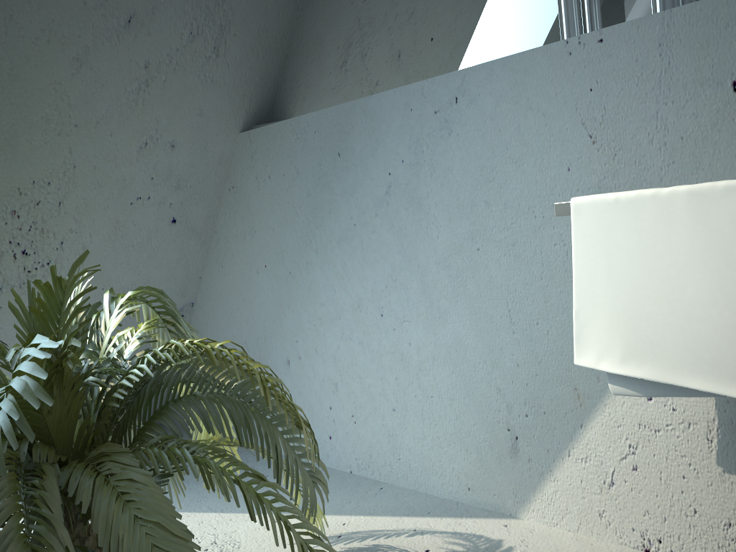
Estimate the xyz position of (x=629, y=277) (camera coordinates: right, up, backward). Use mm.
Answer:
(512, -2, -1245)

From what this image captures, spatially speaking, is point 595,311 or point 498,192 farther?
point 498,192

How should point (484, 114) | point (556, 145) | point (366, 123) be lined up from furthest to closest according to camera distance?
point (366, 123), point (484, 114), point (556, 145)

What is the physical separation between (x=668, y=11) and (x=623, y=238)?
19.2 inches

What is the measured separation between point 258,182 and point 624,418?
4.70 ft

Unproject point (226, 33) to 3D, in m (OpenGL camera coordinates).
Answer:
(-0.45, 0.77, -2.03)

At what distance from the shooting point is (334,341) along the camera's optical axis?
2.15 meters

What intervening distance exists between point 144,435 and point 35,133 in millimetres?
1029

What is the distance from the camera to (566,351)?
159 cm

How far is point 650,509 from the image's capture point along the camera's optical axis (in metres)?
1.51

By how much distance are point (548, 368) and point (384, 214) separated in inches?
25.7

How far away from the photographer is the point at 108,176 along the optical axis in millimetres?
2044

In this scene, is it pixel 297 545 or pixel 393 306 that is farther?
pixel 393 306

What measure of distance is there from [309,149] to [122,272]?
0.85 m

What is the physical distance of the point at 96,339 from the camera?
1.37 metres

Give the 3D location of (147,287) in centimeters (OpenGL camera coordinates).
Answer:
(-49, -3, -142)

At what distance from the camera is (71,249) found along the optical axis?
2.11 metres

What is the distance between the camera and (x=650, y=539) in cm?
152

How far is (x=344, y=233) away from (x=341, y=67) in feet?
1.81

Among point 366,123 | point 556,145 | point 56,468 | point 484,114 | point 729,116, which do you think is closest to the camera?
point 56,468

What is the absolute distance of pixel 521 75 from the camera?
1544 mm

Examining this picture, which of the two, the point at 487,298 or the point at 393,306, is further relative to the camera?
the point at 393,306

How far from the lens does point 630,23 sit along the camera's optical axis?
1357 mm
